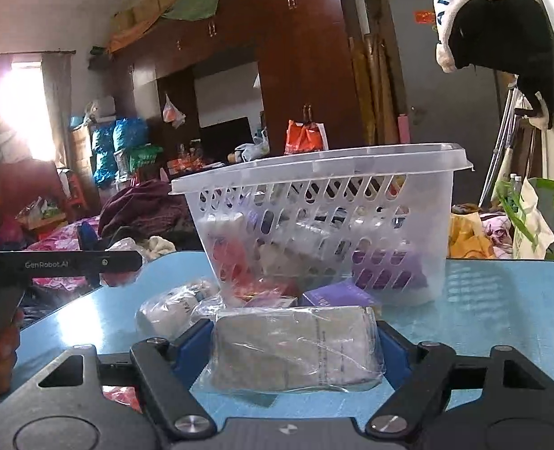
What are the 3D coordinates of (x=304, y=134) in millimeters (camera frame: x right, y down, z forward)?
(205, -684, 2465)

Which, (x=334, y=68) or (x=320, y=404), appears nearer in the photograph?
(x=320, y=404)

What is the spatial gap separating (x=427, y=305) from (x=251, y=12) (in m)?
2.878

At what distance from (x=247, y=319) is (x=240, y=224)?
0.622 feet

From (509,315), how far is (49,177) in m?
3.561

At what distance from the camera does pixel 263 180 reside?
273mm

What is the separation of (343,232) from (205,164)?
306.6 centimetres

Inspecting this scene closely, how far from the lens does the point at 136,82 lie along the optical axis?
3209 millimetres

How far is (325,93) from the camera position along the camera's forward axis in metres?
2.377

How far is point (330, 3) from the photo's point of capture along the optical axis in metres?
2.131

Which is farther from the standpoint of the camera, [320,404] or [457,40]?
[457,40]

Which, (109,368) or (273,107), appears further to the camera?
(273,107)

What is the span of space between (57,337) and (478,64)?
140.9 centimetres

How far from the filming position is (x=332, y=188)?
256 millimetres

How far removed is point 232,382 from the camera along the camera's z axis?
0.116 meters

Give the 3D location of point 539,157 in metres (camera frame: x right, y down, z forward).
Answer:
(1.186, -0.331, 1.163)

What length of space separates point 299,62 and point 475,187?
167.8cm

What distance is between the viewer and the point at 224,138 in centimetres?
318.9

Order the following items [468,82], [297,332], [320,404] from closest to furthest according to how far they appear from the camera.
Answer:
[297,332] → [320,404] → [468,82]

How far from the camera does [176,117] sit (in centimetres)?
324.4

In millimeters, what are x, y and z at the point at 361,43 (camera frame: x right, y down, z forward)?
(670, -1500, 2409)

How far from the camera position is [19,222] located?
7.478 ft

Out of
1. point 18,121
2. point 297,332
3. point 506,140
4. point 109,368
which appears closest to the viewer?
point 109,368
